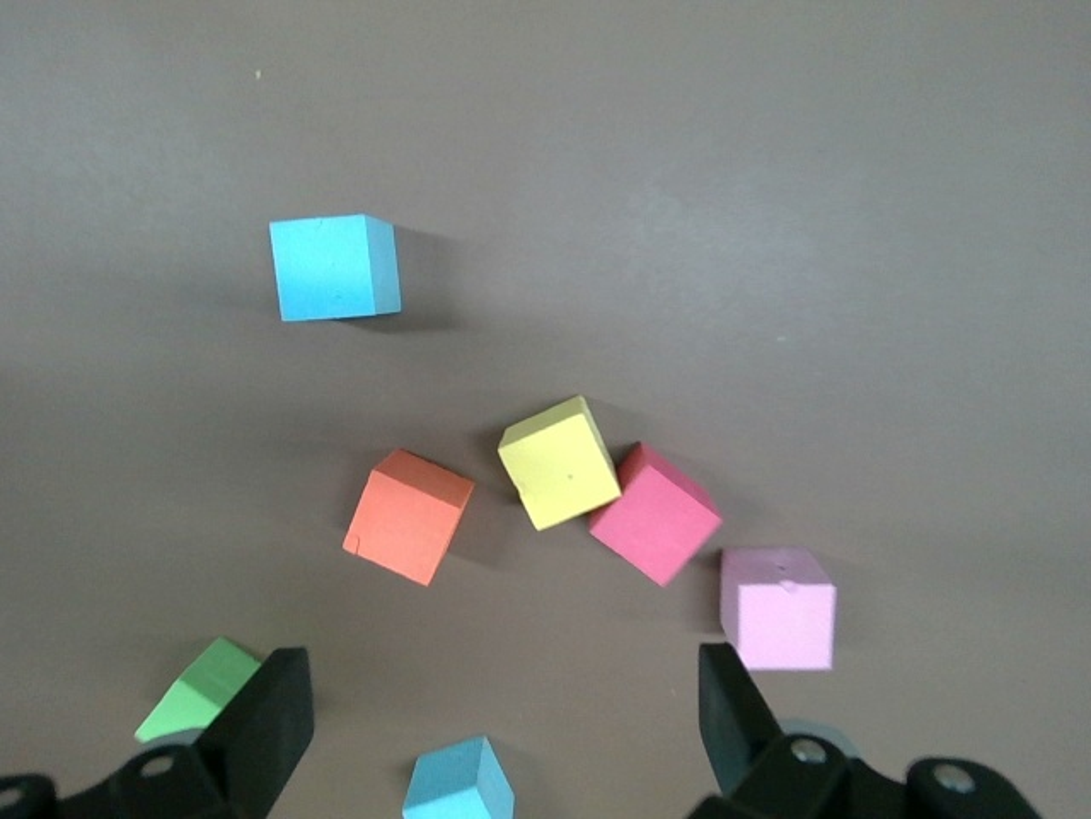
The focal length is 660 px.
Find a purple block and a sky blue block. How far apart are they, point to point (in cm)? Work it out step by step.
Purple block: pixel (778, 598), depth ~ 41.7 cm
Sky blue block: pixel (334, 263), depth ~ 39.2 cm
Gap in the image plane ~ 34.2 cm
Depth gap = 41.7 - 39.2 = 2.5 cm
Total distance = sqrt(gap in the image plane**2 + depth gap**2) = sqrt(34.2**2 + 2.5**2) = 34.3 cm
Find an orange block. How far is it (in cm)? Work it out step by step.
Position in the image: (411, 507)
Edges: (384, 567), (430, 463)
Apparent span = sqrt((430 - 384)**2 + (567 - 463)**2) = 114 px
Actual span ~ 7.7 cm
Depth = focal length * actual span / apparent span = 660 * 7.7 / 114 = 44.6 cm
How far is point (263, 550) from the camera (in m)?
0.496
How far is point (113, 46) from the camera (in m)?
0.431
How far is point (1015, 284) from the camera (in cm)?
43.2
